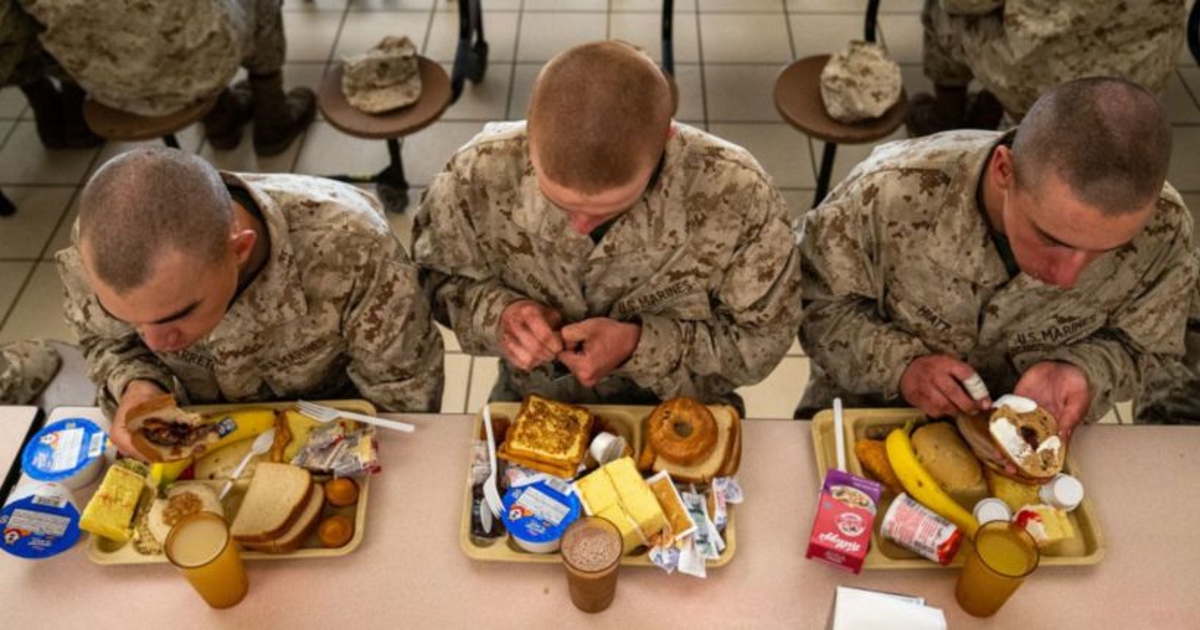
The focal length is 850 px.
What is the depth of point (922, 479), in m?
1.668
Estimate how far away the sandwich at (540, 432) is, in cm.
172.7
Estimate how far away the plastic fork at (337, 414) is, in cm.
182.9
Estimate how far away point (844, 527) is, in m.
1.564
